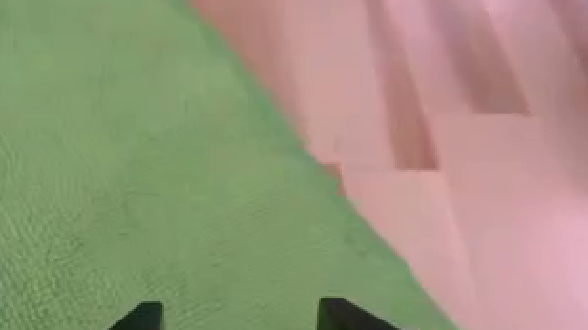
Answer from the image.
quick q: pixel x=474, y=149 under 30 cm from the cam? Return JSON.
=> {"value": true}
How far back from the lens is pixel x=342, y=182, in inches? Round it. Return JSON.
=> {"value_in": 8}
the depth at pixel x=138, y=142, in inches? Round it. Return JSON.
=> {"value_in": 7}
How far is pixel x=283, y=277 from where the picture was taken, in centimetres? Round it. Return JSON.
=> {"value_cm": 17}
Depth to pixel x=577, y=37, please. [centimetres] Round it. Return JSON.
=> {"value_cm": 28}
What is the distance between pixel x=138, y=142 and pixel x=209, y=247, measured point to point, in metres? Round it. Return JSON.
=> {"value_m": 0.04}
